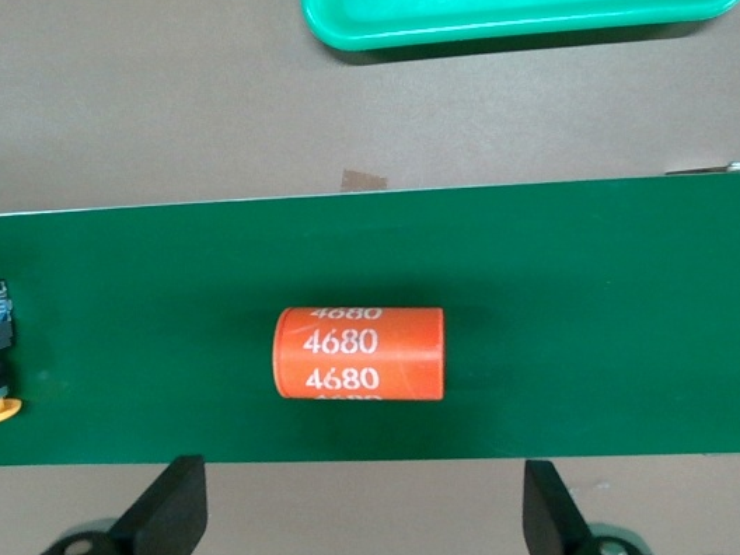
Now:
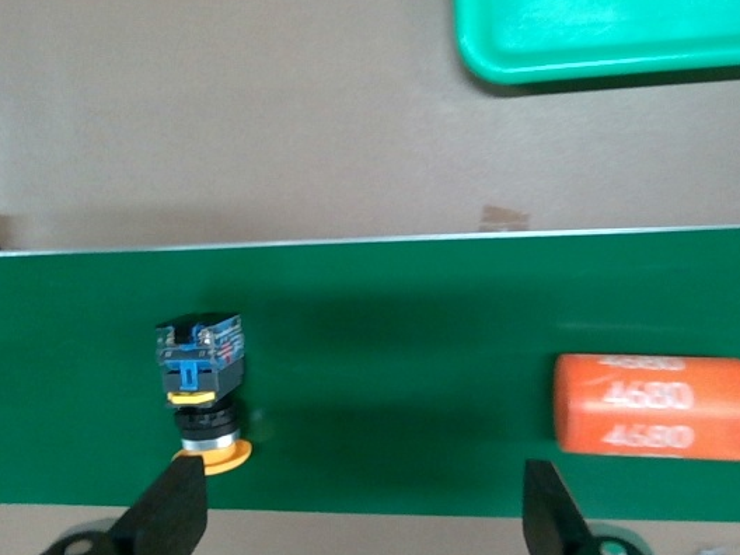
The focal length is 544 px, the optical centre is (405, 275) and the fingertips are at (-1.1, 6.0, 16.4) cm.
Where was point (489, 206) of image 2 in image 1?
[348, 171]
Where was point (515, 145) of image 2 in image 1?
[368, 111]
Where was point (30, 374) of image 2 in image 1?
out of view
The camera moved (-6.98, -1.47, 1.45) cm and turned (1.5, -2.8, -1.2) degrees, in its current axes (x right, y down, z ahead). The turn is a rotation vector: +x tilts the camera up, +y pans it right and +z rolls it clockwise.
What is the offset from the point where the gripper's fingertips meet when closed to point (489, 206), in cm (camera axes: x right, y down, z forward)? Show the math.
Same point in image 1: (348, 171)
Lens distortion: small
Without the rotation = (348, 171) rotated by (-1.5, 2.8, 1.2) degrees = (377, 185)
Disparity in x = 377 − 489 = -112 px
Pixels from centre = 377 − 405 = -28 px
Depth = (focal length × move right − pixels from centre × move ahead) ÷ disparity = (544 × (-6.98) − (-28) × 1.45) ÷ (-112) = (-3797.12 − (-40.6)) ÷ (-112) = -3756.52 ÷ (-112) = 33.5 cm
Right of the camera = (x − centre x) × depth ÷ focal length = (489 − 405) × 33.5 ÷ 544 = 5.2 cm
Down from the camera = (y − centre y) × depth ÷ focal length = (206 − 275) × 33.5 ÷ 544 = -4.2 cm
Offset = (right, down, depth) − fingertips = (5.2, -4.2, 33.5) − (-1.1, 6.0, 16.4) = (6.3, -10.2, 17.1) cm
Would closing now pinch that exact spot? no
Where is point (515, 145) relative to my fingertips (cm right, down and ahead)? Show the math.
Same point in image 1: (368, 111)
Lens distortion: small
Without the rotation = (368, 111) rotated by (-1.5, 2.8, 1.2) degrees = (398, 126)
Disparity in x = 398 − 515 = -117 px
Pixels from centre = 398 − 405 = -7 px
Depth = (focal length × move right − pixels from centre × move ahead) ÷ disparity = (544 × (-6.98) − (-7) × 1.45) ÷ (-117) = (-3797.12 − (-10.15)) ÷ (-117) = -3786.97 ÷ (-117) = 32.4 cm
Right of the camera = (x − centre x) × depth ÷ focal length = (515 − 405) × 32.4 ÷ 544 = 6.6 cm
Down from the camera = (y − centre y) × depth ÷ focal length = (145 − 275) × 32.4 ÷ 544 = -7.7 cm
Offset = (right, down, depth) − fingertips = (6.6, -7.7, 32.4) − (-1.1, 6.0, 16.4) = (7.7, -13.7, 16.0) cm
Would closing now pinch that exact spot? no
